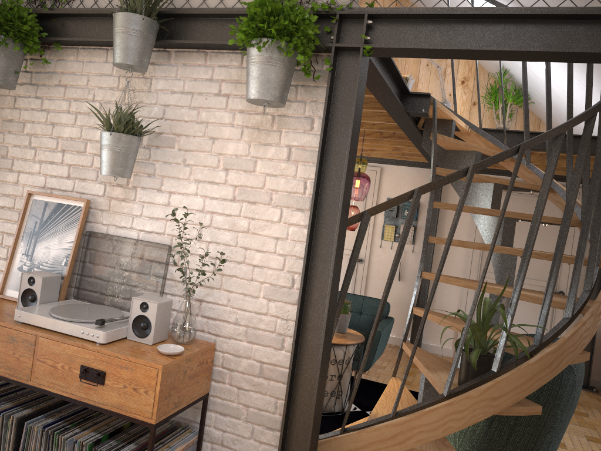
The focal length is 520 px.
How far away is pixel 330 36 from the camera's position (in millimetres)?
2301

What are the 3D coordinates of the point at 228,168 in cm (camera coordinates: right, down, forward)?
(-34, -16, 248)

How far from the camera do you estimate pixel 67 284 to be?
8.63 feet

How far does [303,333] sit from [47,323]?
1118 millimetres

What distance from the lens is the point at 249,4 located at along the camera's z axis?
83.9 inches

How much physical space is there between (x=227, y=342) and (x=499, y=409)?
1257 mm

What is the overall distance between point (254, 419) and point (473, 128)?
2959 mm

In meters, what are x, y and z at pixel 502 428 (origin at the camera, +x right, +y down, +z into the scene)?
(1.28, 1.43, 3.30)

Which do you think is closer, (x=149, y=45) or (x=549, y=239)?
(x=149, y=45)

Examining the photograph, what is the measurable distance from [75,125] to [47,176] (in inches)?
12.8

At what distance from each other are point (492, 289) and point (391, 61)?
141 cm

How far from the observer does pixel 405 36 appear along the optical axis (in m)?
2.19

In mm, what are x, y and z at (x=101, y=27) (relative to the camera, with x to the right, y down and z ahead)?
(-1045, -923, 2726)

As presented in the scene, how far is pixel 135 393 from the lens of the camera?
2.06 metres

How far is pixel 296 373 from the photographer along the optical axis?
228 cm

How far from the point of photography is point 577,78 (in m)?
4.36

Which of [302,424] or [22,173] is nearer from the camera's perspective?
[302,424]

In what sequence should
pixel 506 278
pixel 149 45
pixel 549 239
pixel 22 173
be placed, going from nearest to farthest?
1. pixel 149 45
2. pixel 22 173
3. pixel 506 278
4. pixel 549 239

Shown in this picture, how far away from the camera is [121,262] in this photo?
2637 mm

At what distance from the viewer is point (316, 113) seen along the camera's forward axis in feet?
7.71

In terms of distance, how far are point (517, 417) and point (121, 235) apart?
263 centimetres

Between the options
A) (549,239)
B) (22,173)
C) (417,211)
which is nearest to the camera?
(22,173)
